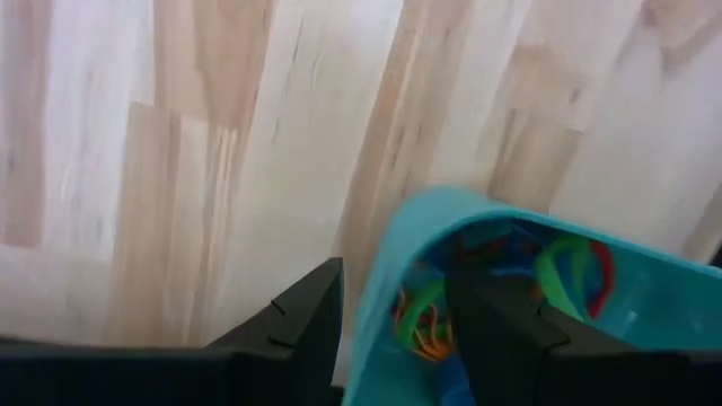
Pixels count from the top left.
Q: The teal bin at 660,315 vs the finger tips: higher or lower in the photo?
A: lower
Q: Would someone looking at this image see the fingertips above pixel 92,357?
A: yes
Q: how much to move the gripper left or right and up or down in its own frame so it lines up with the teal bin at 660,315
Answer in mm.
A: right 138 mm, down 57 mm
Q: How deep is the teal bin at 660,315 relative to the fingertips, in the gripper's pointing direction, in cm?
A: 5.5 cm
